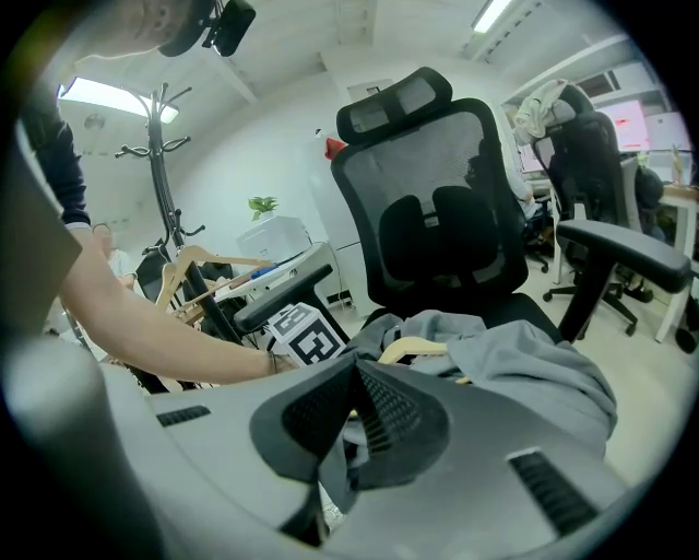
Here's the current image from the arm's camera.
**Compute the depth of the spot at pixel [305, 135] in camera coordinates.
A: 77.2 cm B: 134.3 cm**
B

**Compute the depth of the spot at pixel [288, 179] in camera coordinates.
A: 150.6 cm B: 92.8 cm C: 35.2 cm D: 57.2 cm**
A

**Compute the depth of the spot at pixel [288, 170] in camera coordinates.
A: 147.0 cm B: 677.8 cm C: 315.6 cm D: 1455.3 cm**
A

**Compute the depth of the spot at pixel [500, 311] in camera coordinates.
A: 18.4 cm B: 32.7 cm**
B

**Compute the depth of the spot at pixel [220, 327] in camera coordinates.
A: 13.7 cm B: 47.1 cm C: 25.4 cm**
B

